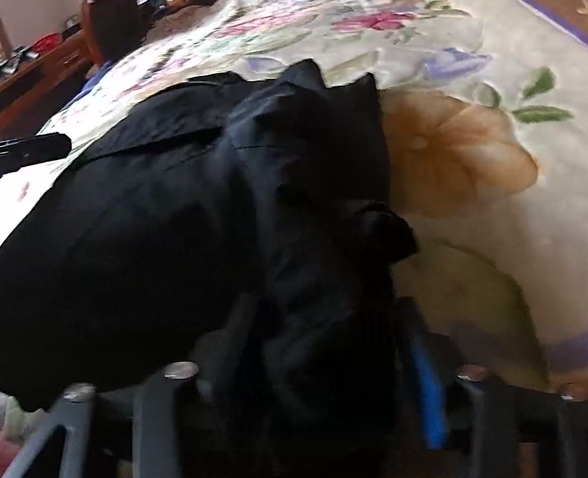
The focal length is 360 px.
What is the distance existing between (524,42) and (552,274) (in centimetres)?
33.8

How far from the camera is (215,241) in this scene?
0.15 m

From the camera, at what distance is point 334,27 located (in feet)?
1.85

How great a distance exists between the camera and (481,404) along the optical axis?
6.1cm

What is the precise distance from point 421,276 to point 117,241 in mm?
149

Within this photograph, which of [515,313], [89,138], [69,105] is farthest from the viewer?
[69,105]

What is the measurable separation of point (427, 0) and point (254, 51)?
0.34 meters

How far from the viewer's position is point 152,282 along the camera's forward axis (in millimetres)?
156

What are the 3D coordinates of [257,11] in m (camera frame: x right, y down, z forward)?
(-0.141, -0.770, 1.048)

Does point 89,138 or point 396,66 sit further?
point 89,138

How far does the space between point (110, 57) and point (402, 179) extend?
55.52 inches

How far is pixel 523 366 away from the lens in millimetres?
116

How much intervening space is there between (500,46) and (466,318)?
0.37 meters

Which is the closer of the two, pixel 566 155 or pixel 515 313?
pixel 515 313

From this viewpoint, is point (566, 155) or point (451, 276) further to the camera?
point (566, 155)

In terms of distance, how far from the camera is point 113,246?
0.523 ft

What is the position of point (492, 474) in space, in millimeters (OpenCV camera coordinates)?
(32, 41, 44)

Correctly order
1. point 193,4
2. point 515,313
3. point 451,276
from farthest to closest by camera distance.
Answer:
point 193,4 → point 451,276 → point 515,313

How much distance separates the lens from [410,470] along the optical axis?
0.11 meters

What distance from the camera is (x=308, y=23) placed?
0.65 metres

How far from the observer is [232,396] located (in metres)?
0.07

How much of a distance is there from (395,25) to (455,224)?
0.47 meters

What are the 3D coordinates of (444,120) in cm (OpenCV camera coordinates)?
(12.2, -9.6, 26.5)
